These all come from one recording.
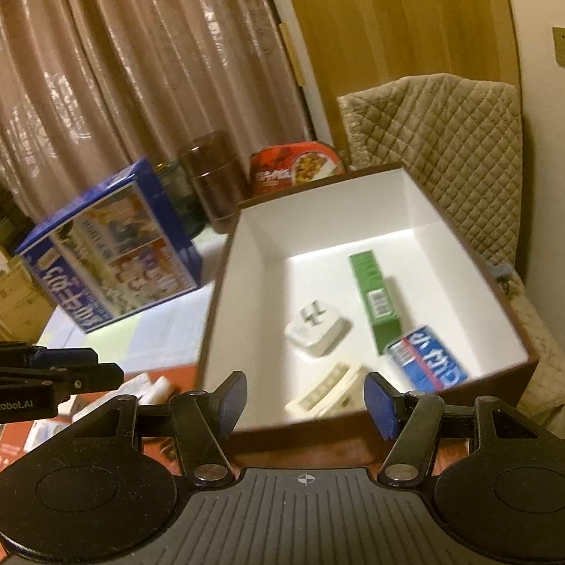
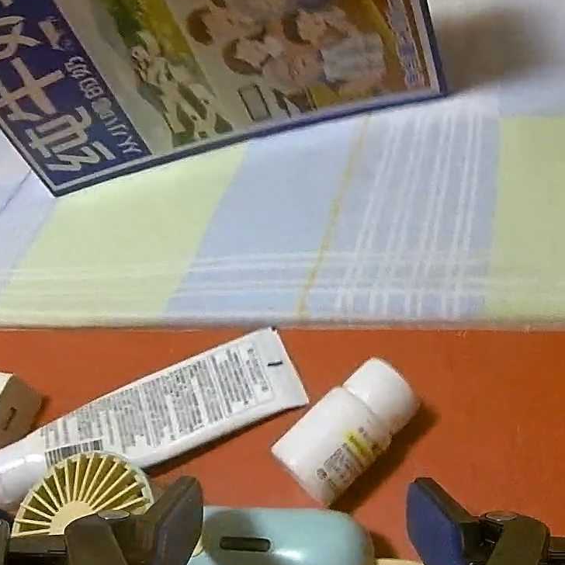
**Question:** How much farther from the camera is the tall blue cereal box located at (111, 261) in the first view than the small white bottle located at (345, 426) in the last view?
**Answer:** 0.272 m.

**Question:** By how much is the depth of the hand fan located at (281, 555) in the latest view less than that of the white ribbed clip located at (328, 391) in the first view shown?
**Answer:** 0.158 m.

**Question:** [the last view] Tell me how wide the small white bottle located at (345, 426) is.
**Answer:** 0.026 m.

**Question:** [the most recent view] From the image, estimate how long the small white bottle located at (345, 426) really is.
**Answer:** 0.047 m.

